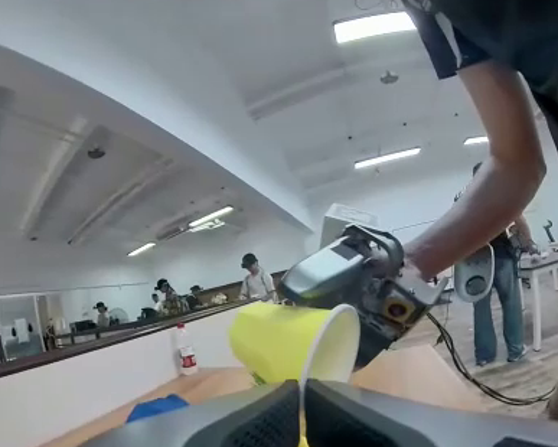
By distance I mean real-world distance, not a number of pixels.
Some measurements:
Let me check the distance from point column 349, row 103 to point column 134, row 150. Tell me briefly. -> Roughly 10.2 ft.
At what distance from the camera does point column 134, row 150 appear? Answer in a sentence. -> I'd say 9.8 ft.
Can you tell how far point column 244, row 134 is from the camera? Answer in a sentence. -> That's 8.5 ft.
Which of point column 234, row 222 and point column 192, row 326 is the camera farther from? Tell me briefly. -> Point column 234, row 222.
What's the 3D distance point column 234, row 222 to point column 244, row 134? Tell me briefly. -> approx 9.8 ft
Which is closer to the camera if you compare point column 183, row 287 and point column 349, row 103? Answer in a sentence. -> It looks like point column 349, row 103 is nearer.
